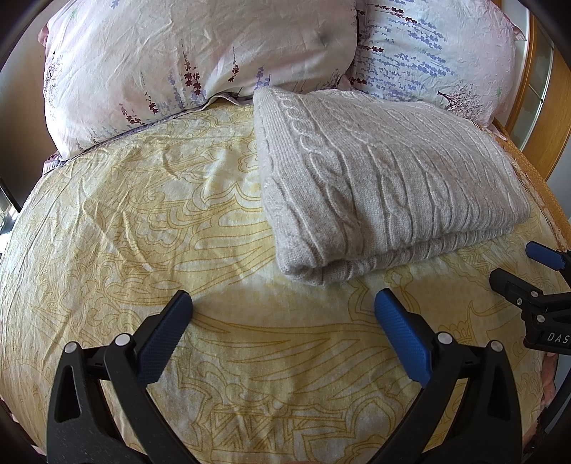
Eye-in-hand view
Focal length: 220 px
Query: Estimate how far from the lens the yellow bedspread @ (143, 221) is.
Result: 14.5 cm
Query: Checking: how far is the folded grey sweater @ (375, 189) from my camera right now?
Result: 9.1 cm
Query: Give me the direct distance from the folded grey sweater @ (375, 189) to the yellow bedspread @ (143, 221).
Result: 16.1 cm
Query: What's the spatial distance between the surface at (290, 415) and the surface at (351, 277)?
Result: 7.8 cm
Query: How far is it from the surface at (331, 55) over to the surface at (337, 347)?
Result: 32.7 cm
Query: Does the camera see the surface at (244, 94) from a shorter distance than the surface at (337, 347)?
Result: no
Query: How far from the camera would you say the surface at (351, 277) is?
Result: 11.1 cm
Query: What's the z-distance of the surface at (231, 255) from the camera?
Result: 12.9 cm
